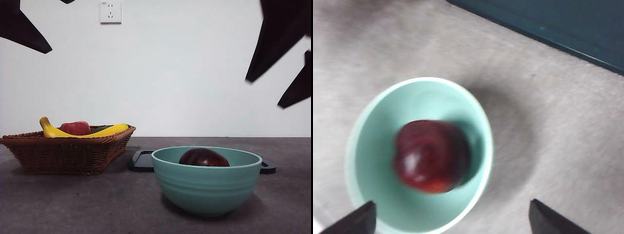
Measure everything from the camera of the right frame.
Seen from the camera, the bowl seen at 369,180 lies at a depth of 25.6cm.
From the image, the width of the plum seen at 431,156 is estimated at 6.3cm.
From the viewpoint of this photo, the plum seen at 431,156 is 21.1cm away.
